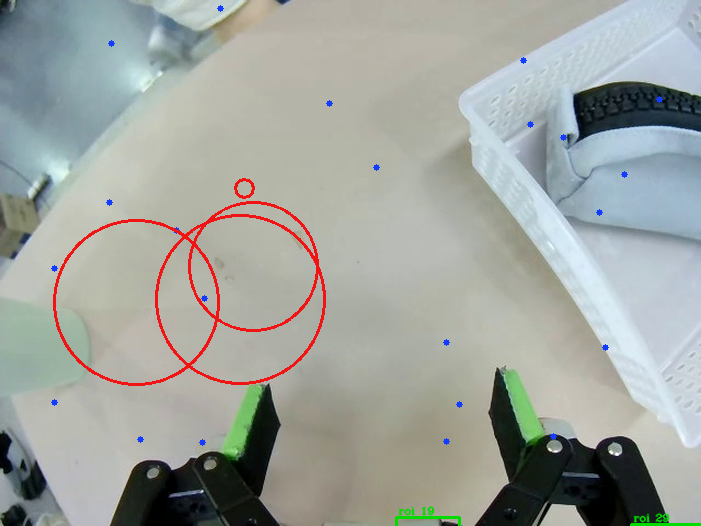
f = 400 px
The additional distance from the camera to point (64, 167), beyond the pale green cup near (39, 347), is 108.3 cm.
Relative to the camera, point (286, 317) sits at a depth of 25.7 cm.
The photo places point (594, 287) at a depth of 16.0 cm.
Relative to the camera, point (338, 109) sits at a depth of 27.0 cm.
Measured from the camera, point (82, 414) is 28.3 cm away.
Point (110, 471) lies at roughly 27.1 cm from the camera.
